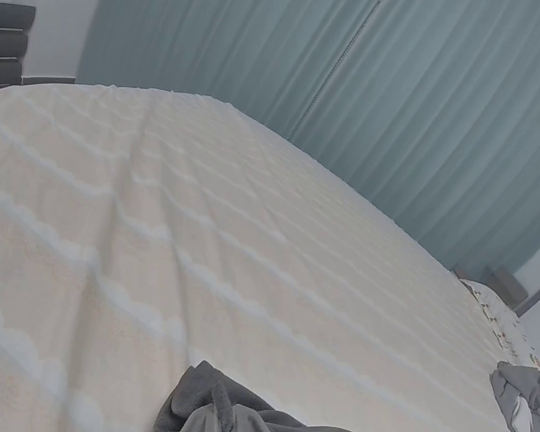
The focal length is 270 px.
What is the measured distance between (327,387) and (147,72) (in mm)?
1980

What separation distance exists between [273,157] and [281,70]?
3.089ft

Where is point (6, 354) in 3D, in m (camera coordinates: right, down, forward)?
(-0.134, 0.065, 0.083)

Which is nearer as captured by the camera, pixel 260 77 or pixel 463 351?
pixel 463 351

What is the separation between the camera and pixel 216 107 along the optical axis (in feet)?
3.262

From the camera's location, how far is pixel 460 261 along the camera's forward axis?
1.597 meters

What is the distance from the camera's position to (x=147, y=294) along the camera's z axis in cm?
17.2

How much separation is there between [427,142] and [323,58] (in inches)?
27.65

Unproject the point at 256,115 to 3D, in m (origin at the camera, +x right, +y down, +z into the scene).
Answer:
(-0.067, -0.581, 1.554)

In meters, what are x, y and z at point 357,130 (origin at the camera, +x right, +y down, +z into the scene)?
(0.480, -0.471, 1.470)

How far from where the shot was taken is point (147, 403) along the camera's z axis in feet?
0.371

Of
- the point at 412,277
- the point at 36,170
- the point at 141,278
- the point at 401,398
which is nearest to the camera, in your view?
the point at 141,278

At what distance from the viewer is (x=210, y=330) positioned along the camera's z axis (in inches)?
7.12

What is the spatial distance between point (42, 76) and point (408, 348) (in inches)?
96.10

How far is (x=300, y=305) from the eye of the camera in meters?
0.275

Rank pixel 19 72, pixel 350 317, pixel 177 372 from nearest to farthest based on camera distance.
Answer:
pixel 177 372
pixel 350 317
pixel 19 72

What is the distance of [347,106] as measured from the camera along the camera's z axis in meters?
1.439

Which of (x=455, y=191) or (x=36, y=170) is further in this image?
(x=455, y=191)

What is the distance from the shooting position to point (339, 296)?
34.2 centimetres

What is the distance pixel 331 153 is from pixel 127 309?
1508mm

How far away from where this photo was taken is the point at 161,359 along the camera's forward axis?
0.139 meters

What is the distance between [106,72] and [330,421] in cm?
229.8

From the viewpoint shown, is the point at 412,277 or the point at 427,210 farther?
the point at 427,210
